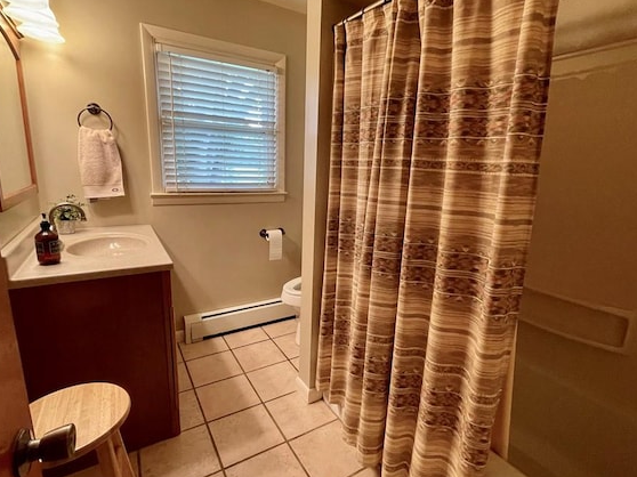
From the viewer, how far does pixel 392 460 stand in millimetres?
1270

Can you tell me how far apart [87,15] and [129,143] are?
2.38 ft

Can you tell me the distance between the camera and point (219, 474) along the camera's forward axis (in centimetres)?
147

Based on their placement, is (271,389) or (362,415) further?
(271,389)

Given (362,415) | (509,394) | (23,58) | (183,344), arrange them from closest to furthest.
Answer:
(509,394) → (362,415) → (23,58) → (183,344)

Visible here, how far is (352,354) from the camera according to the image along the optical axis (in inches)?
56.0

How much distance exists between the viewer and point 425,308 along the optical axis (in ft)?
3.80

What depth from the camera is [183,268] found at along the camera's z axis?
2471 mm

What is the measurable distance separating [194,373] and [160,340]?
2.44 feet

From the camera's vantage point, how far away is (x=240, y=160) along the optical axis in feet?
8.27

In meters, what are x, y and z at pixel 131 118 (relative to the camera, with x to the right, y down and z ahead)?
(-1.19, -0.77, 2.14)

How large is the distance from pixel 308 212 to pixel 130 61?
154 centimetres

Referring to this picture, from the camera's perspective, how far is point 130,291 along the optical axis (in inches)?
56.7

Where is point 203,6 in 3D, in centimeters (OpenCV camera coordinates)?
(-76, -154, 218)

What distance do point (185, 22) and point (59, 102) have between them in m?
0.91

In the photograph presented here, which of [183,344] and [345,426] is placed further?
[183,344]

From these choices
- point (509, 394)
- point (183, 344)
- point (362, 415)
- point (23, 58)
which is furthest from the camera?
point (183, 344)

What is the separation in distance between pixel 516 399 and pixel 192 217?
2.32 metres

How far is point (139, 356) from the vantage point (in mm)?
1516

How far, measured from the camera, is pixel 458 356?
3.49 feet

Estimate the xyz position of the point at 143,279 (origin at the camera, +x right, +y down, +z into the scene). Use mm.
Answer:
(-756, 175, 1450)

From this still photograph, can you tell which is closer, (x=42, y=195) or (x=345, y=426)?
(x=345, y=426)

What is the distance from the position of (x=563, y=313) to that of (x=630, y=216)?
0.54m
